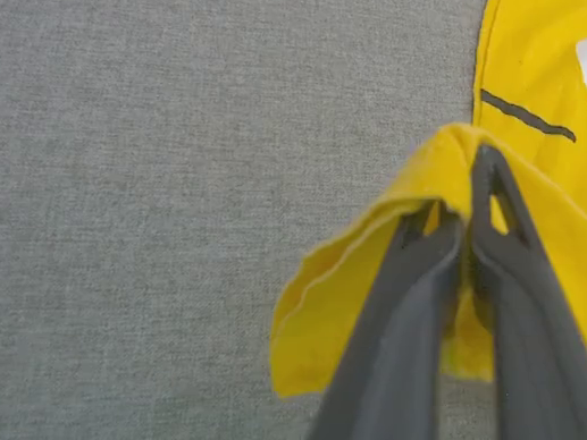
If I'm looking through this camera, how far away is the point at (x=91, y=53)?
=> 0.22 metres
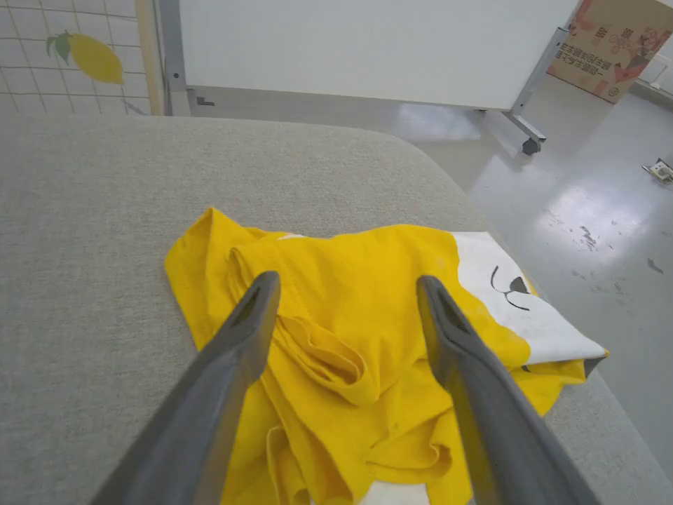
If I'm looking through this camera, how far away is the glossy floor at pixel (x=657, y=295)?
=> 0.89 metres
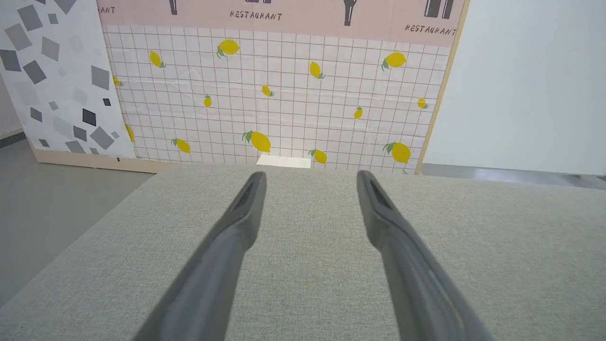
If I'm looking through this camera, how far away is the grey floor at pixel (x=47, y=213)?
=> 0.82 metres
